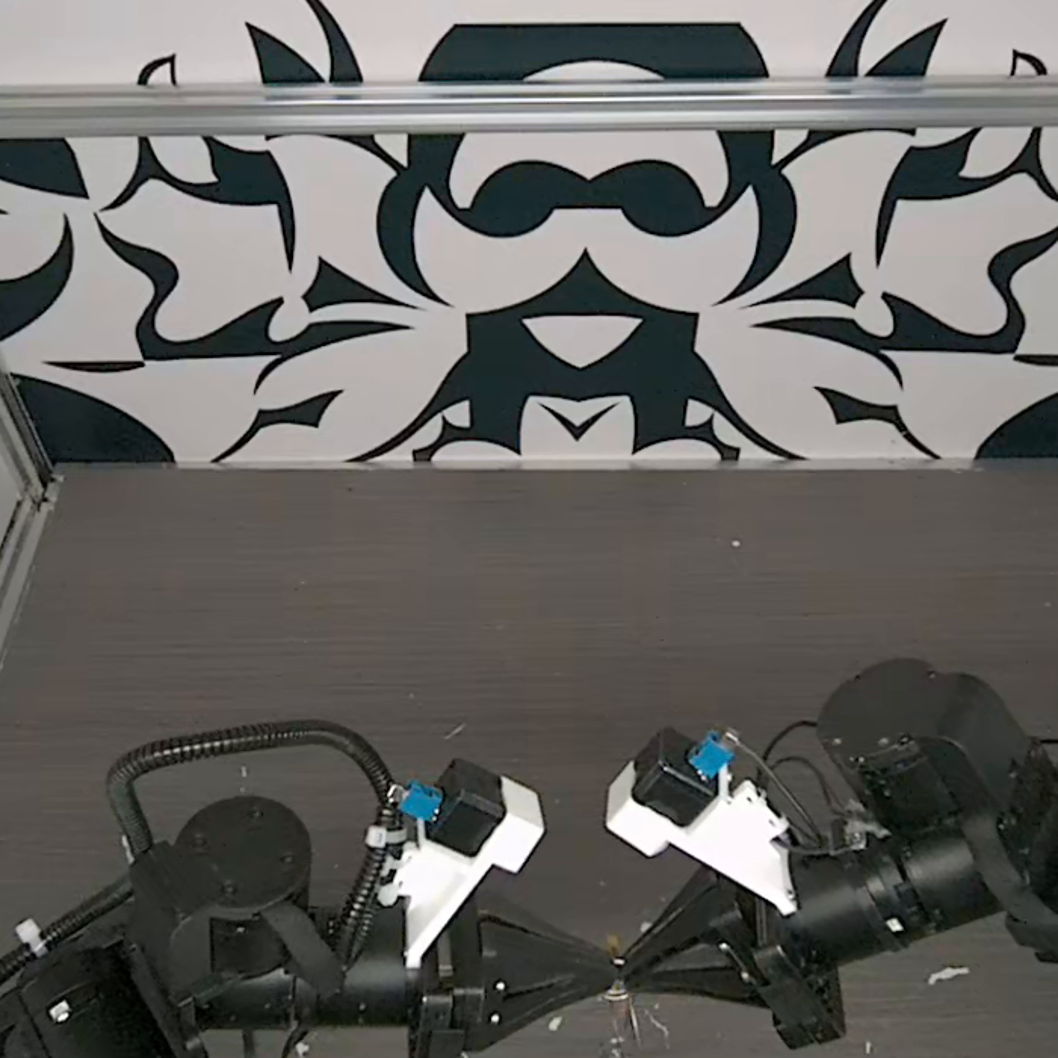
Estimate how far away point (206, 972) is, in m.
0.487
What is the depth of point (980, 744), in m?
0.447
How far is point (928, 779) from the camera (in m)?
0.459
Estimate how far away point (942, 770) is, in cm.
45.3
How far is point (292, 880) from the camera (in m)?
0.472
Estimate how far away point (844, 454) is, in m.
1.272
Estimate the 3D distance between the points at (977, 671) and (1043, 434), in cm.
90.3
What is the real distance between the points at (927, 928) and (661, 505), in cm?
77.7
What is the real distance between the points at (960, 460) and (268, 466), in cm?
76.5
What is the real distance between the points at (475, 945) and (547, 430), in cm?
78.0
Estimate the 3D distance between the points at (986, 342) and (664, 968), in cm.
84.0
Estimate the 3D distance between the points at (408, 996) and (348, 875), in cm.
7.1
